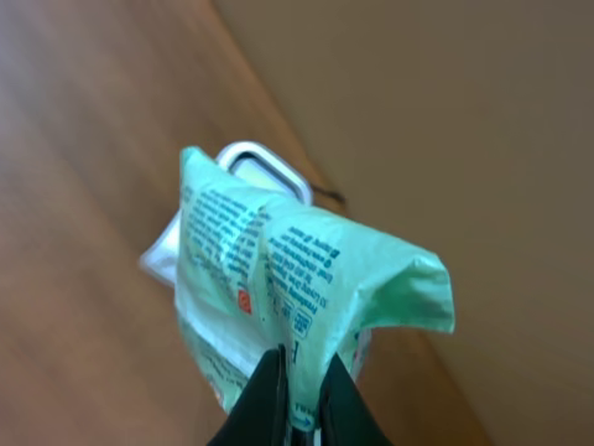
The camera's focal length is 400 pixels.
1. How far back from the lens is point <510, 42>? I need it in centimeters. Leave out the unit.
29.1
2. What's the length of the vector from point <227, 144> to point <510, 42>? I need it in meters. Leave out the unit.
0.274
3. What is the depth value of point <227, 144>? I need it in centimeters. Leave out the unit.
42.8
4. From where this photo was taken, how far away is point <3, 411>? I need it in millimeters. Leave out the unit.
276
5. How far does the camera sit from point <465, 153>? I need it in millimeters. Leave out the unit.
360
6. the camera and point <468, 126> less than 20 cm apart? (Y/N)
N.
